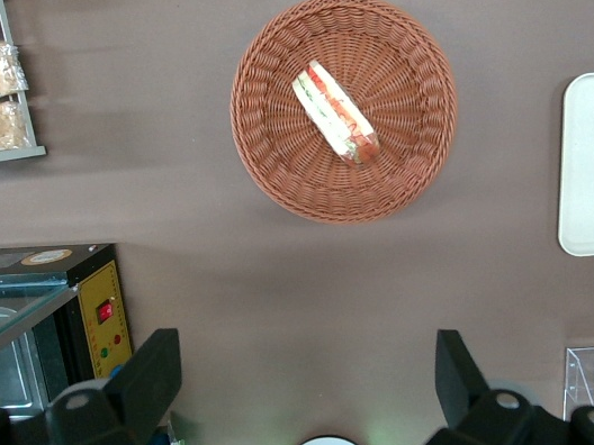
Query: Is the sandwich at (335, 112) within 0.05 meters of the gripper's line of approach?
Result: No
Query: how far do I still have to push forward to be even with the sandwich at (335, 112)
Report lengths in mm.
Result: Approx. 378 millimeters.
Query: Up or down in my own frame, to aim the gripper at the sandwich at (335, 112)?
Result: Up.
